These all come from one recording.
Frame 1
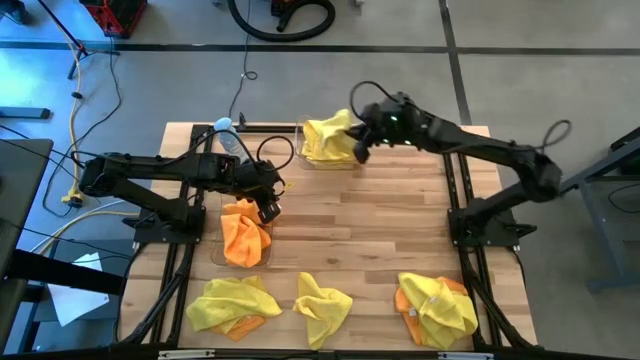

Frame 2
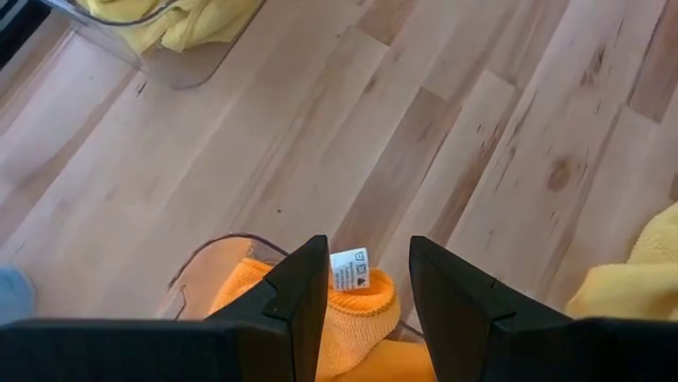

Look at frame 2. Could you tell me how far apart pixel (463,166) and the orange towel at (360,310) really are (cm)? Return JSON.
{"estimate_cm": 18.8}

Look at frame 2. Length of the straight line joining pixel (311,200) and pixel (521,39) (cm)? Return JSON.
{"estimate_cm": 26.3}

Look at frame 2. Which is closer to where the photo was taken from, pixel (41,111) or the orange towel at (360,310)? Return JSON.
{"estimate": "orange towel at (360,310)"}

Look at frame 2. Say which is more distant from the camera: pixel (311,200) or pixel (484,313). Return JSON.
{"estimate": "pixel (311,200)"}

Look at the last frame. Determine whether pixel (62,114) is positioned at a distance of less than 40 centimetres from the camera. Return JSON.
{"estimate": true}

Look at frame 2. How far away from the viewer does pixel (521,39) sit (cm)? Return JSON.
{"estimate_cm": 33.9}

